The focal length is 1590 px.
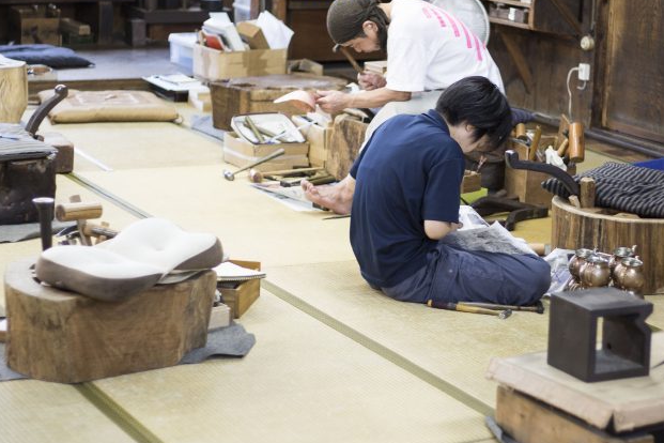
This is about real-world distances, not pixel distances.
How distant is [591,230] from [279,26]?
4.91 metres

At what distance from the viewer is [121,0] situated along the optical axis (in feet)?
45.8

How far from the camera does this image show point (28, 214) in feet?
25.5

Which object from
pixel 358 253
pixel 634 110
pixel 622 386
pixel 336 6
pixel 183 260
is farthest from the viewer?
pixel 634 110

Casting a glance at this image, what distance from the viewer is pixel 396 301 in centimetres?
659

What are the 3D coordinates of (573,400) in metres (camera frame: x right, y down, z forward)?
(0.71, 0.53, 4.65)

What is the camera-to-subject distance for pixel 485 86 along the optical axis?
6269mm

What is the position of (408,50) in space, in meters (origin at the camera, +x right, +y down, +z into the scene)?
(0.39, -0.86, 7.95)

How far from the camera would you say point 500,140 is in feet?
20.9

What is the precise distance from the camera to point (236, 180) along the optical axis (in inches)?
349

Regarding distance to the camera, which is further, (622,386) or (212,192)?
(212,192)

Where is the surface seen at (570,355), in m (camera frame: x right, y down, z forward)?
(0.71, 0.40, 4.73)

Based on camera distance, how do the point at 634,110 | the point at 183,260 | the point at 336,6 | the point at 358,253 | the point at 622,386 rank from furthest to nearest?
the point at 634,110, the point at 336,6, the point at 358,253, the point at 183,260, the point at 622,386

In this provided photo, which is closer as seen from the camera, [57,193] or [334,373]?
[334,373]

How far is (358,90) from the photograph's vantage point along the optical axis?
9579 mm

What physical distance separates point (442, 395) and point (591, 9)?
209 inches

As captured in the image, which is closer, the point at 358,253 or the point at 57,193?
the point at 358,253

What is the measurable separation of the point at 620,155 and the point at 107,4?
5661 mm

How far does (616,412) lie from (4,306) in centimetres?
272

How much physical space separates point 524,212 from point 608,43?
2.48m

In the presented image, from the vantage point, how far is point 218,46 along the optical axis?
36.4 ft

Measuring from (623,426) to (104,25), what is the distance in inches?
396

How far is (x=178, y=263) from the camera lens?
219 inches
